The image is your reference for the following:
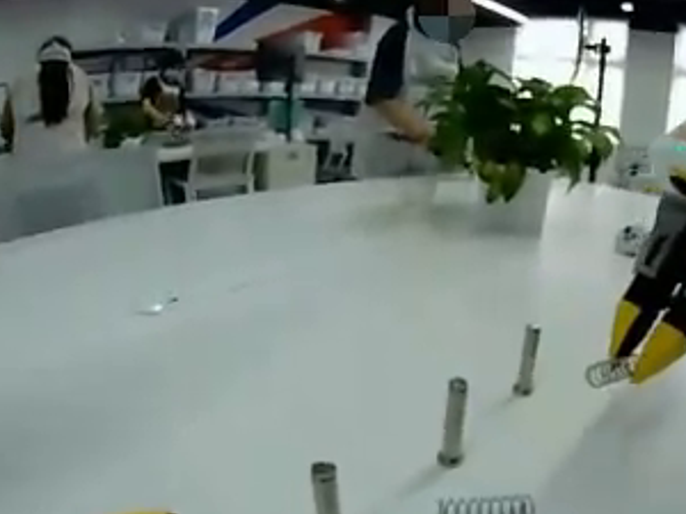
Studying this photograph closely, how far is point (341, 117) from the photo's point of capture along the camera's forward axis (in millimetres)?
5355

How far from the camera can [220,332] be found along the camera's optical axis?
46.4 cm

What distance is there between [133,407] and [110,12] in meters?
5.29

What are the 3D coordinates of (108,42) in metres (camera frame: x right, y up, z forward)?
(-2.564, 2.217, 4.293)

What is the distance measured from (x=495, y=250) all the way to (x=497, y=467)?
1.743 ft

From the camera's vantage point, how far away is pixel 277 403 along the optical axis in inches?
13.66

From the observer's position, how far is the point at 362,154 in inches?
69.07

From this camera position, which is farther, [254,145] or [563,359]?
[254,145]

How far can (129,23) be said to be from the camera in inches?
171.48

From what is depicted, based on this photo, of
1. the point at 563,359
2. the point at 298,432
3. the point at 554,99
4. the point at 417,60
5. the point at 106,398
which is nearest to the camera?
the point at 298,432

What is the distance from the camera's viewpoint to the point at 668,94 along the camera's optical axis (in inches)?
164.33

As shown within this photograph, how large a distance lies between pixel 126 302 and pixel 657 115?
17.920ft

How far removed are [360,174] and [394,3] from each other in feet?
15.65

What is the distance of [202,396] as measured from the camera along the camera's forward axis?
356 mm

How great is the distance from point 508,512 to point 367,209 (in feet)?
2.92

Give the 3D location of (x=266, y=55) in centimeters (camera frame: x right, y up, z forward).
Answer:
(-71.7, 168.4, 384.3)

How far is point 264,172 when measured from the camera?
3.17m

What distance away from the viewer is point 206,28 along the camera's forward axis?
4.77 metres

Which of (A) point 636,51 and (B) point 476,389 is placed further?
(A) point 636,51

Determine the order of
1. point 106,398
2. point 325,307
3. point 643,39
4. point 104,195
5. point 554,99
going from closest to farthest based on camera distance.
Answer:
point 106,398 → point 325,307 → point 554,99 → point 104,195 → point 643,39

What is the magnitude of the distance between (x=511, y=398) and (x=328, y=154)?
4685 millimetres

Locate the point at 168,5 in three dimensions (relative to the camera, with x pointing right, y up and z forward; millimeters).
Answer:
(-2036, 2682, 4519)

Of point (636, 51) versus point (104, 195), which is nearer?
point (104, 195)
